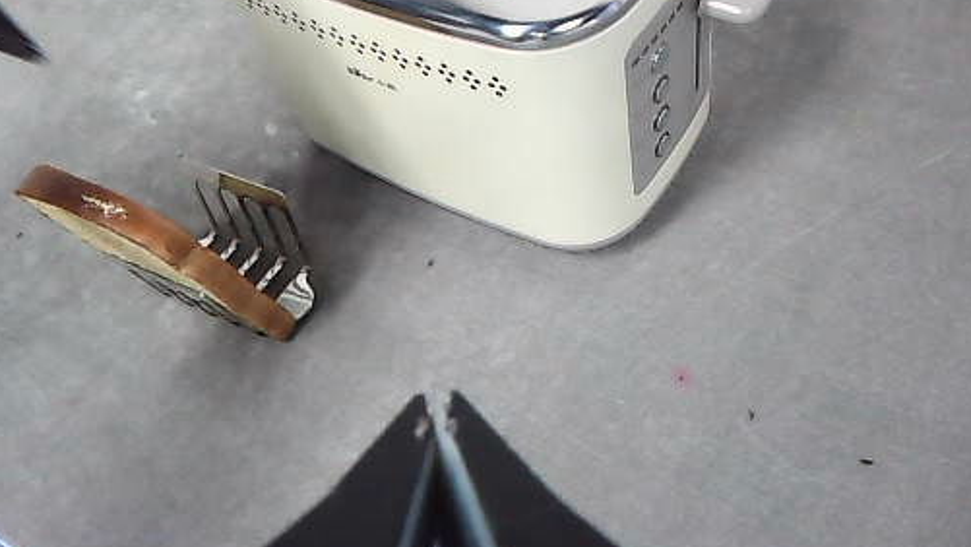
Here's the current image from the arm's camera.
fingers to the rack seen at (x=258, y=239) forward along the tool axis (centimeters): 40.9
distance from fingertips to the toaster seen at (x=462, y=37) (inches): 10.9
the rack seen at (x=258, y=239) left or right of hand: left
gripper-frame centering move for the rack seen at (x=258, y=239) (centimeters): left by 11.3, down by 12.2
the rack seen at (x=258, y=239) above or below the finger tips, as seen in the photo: above
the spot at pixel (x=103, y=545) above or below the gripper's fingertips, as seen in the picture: below
